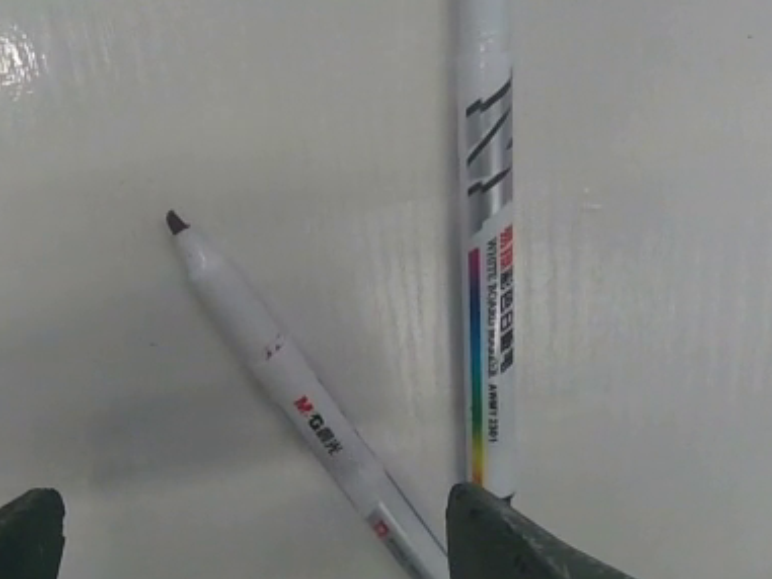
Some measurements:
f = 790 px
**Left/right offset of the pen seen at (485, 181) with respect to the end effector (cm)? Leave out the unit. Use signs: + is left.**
-4.4

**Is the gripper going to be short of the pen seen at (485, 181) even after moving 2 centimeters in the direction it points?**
Yes

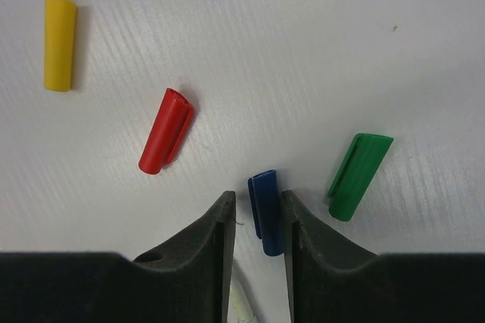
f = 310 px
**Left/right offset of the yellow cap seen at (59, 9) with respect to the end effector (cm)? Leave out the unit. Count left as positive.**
8.9

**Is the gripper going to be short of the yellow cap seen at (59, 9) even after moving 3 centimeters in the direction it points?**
Yes

